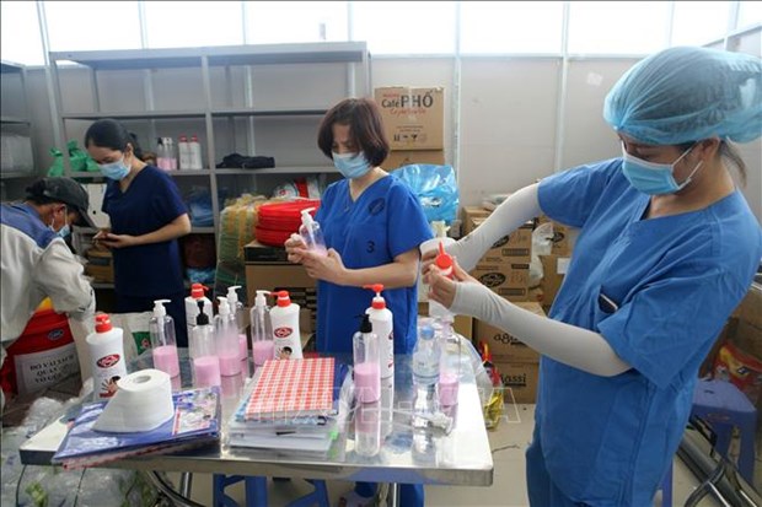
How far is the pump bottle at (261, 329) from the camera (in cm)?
141.8
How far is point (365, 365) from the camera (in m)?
1.157
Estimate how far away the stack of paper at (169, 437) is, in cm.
97.9
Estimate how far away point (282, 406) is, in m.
1.003
